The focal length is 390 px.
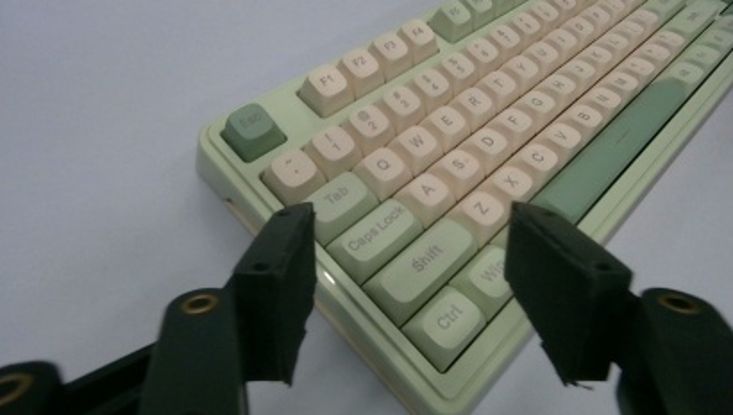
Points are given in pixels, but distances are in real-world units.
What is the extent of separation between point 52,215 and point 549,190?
0.685 ft

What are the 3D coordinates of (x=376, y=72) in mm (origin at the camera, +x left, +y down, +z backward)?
(-4, -61, -174)

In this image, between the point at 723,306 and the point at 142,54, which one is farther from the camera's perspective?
the point at 142,54

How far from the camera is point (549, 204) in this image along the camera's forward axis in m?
0.148

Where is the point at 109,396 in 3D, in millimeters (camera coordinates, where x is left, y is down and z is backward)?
(42, 31, -63)

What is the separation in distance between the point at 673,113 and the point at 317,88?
17.3cm

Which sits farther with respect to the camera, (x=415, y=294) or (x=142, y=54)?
(x=142, y=54)

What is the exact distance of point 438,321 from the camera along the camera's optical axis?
120 mm

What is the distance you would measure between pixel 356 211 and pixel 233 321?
0.264 feet

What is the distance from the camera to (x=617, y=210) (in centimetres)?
15.6

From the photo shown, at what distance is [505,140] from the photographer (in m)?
0.162

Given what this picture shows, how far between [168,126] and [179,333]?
166mm

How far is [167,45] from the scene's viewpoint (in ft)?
0.769

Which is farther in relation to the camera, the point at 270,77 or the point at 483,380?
the point at 270,77

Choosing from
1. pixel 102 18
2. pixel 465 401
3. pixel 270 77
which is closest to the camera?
pixel 465 401

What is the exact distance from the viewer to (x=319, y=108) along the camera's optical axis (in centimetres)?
16.6

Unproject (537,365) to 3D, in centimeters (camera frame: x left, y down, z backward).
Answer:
(-6.2, 5.8, -14.0)

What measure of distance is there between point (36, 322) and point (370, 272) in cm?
12.4

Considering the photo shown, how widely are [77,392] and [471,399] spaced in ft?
0.328

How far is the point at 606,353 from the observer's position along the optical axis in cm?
6.9

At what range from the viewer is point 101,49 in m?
0.229

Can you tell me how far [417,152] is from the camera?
155mm

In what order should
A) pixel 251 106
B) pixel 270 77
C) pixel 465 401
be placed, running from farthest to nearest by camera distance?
pixel 270 77, pixel 251 106, pixel 465 401
